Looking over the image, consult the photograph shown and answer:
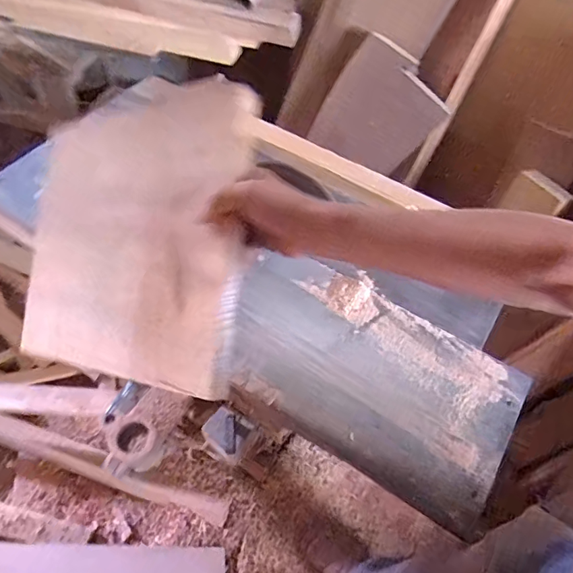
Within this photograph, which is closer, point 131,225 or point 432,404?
point 131,225

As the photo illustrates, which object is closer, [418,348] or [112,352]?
[112,352]

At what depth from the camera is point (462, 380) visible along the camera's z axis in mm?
708

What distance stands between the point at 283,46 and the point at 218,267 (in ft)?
3.216

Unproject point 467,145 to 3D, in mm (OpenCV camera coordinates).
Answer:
(408, -319, 1062)

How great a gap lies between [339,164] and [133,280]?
53.3 centimetres

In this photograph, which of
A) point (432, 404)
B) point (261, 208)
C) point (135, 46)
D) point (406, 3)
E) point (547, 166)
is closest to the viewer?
point (261, 208)

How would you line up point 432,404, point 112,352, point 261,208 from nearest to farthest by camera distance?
point 261,208 → point 112,352 → point 432,404

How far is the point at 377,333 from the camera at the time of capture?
0.748 m

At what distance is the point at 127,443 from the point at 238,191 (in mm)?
584

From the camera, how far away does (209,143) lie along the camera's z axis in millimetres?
461

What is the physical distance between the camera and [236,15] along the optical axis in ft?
3.954

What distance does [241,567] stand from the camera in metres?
1.053

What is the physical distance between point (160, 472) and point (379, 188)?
81.1 centimetres

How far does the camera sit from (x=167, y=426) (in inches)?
33.08

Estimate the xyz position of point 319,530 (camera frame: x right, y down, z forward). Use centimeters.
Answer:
(7.9, 59.1, 113.8)

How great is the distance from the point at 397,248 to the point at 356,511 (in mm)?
933

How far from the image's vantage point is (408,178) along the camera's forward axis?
45.63 inches

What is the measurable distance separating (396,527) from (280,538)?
285 mm

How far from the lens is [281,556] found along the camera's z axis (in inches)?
43.74

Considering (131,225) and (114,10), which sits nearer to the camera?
(131,225)

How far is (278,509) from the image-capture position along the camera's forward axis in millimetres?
1114

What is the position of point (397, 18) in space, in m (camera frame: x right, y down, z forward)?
(0.292, -0.706, 1.240)
